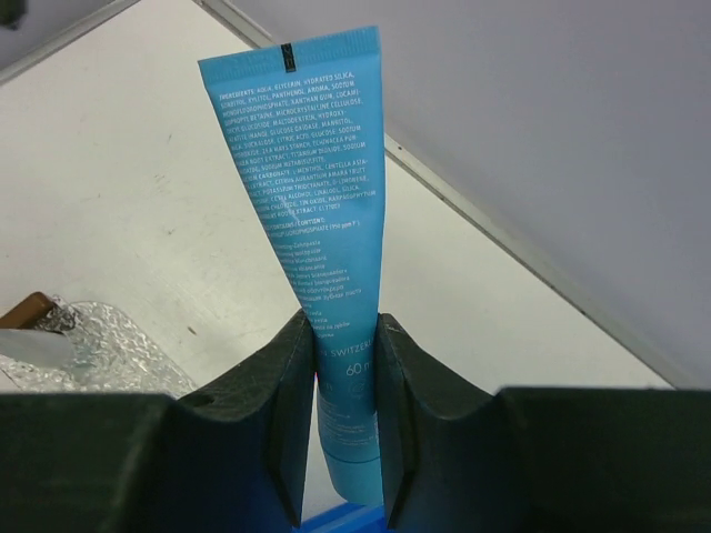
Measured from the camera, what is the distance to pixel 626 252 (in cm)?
55.1

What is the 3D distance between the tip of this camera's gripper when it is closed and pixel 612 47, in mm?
397

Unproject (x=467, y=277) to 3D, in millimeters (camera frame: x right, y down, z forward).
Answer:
(155, 16, 596)

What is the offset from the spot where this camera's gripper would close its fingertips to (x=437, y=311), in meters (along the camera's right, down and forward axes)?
(0.112, 0.042, 0.421)

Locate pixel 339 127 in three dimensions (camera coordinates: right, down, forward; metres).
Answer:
(-0.003, -0.034, 0.109)

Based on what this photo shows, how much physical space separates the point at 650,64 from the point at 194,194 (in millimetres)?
500

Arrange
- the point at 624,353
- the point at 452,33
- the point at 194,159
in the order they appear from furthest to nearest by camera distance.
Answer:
the point at 624,353
the point at 194,159
the point at 452,33

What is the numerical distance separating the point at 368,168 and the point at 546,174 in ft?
1.638

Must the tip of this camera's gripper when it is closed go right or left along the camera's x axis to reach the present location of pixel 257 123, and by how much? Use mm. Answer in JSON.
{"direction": "left", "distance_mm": 21}

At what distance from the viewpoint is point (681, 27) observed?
34.5 centimetres

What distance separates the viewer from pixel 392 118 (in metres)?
0.646

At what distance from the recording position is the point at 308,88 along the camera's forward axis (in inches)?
4.18

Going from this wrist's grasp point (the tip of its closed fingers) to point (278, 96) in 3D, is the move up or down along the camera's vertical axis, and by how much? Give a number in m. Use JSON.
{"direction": "up", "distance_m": 0.060}

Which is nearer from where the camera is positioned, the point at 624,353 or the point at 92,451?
the point at 92,451

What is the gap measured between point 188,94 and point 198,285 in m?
0.273

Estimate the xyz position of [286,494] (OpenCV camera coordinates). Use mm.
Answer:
(-12, 43, 81)

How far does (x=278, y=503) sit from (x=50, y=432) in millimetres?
54

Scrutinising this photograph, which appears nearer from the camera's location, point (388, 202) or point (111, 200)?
point (111, 200)

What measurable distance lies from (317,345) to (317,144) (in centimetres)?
5.5

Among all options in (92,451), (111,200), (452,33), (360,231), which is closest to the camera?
(92,451)

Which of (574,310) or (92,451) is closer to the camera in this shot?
(92,451)

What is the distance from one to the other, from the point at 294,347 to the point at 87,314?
0.469 m

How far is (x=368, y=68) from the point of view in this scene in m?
0.105

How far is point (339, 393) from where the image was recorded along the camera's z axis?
0.130 m

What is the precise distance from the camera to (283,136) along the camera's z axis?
109mm

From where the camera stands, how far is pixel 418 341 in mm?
552

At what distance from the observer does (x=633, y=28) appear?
1.202ft
